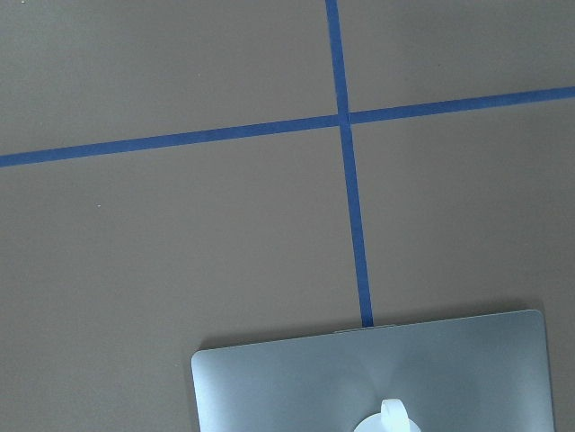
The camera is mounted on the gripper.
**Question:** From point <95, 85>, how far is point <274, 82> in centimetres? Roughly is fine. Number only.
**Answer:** 16

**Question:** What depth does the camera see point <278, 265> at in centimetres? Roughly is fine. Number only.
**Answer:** 37

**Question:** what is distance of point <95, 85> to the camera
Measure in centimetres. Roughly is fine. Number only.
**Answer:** 37

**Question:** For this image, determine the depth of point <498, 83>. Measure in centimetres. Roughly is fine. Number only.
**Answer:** 36

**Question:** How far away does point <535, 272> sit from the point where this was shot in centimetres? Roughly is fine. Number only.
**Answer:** 37

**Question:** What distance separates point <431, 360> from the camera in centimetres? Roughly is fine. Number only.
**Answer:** 36

